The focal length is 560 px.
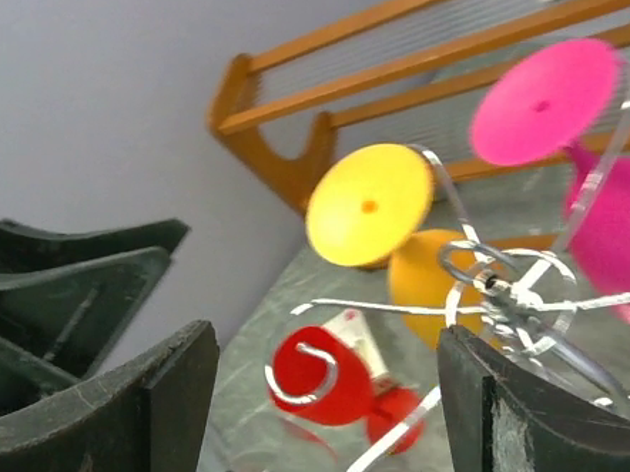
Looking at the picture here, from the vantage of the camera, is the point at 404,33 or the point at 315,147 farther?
the point at 315,147

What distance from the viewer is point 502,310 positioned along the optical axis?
237 millimetres

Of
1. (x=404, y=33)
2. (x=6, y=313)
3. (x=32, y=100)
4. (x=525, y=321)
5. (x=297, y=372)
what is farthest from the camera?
(x=32, y=100)

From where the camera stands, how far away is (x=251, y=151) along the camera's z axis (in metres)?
0.597

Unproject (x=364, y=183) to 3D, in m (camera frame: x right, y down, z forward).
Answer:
(0.028, -0.029, 0.318)

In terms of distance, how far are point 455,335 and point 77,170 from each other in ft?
2.104

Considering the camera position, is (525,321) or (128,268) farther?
(128,268)

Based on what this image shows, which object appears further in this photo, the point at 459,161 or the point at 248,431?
the point at 248,431

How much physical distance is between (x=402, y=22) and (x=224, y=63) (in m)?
0.315

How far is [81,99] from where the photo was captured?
0.660m

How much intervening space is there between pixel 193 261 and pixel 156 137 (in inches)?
7.01

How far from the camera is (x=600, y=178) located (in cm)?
28.8

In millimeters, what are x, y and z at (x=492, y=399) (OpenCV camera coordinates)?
(31, 28, 94)

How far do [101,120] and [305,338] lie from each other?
0.368m

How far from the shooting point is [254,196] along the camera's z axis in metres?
0.814

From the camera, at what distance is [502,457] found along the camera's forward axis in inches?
3.43

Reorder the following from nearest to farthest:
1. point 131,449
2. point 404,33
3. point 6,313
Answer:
point 131,449 → point 6,313 → point 404,33

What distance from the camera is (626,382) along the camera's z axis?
0.484m

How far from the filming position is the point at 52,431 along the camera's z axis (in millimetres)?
78

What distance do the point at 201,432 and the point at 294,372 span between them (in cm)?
39.1

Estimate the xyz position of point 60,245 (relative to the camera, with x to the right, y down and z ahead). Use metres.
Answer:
(-0.160, 0.007, 0.362)

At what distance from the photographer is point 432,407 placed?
56.9 centimetres

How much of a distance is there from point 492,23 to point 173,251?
11.02 inches
